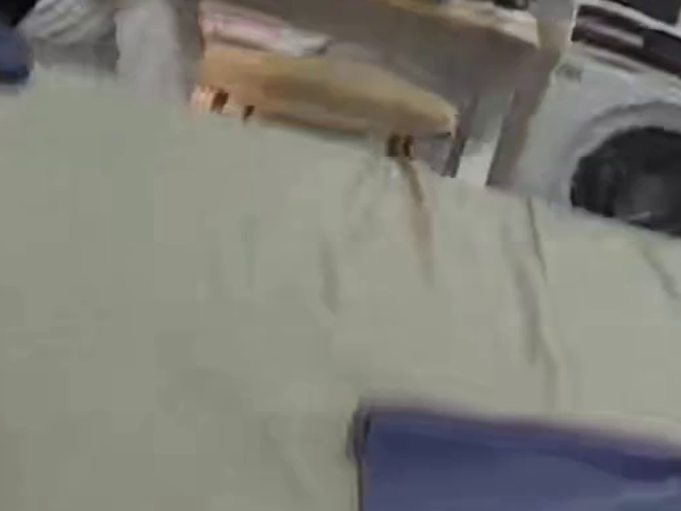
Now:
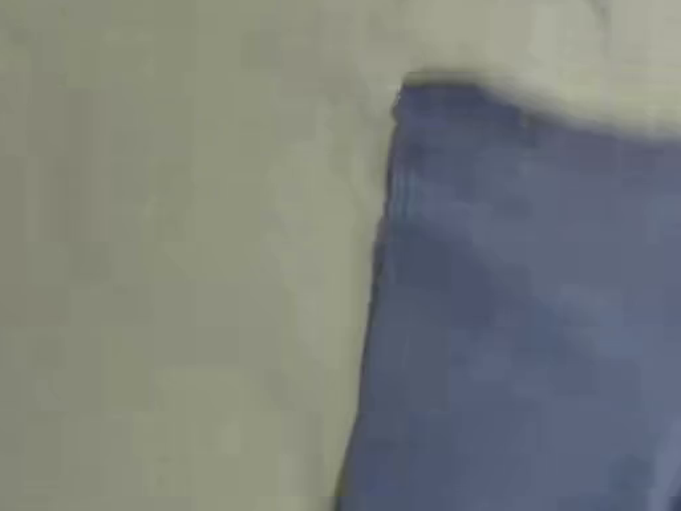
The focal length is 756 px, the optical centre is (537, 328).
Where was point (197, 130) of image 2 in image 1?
[115, 488]
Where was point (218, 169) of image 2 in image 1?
out of view
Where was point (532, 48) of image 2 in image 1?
[464, 354]
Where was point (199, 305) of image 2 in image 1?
out of view
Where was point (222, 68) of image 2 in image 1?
[143, 387]
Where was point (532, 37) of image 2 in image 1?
[465, 338]
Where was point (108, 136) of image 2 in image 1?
[22, 486]
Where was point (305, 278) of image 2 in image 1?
out of view
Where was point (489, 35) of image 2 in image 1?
[420, 336]
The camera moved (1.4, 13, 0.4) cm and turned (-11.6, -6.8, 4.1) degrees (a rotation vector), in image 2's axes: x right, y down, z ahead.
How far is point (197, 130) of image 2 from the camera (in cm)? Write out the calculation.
Same point in image 1: (115, 488)
Lens distortion: too large to triangulate
Depth ≈ 37.7 cm
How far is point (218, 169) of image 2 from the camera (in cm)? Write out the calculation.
Same point in image 1: out of view, so can't triangulate
Depth ≈ 35.3 cm
